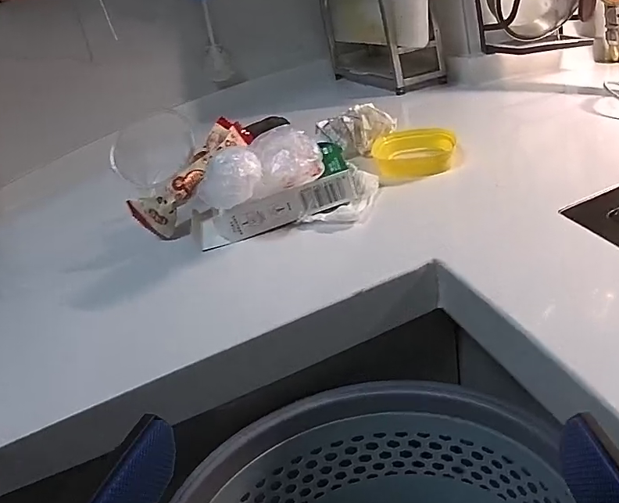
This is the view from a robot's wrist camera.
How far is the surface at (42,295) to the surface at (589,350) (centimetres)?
They're about 40.5 centimetres apart.
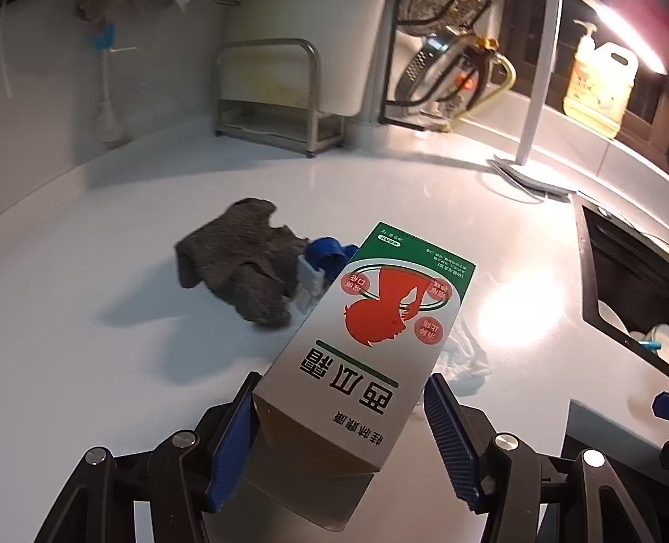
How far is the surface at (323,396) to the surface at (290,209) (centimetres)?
They're about 23.5 centimetres apart.
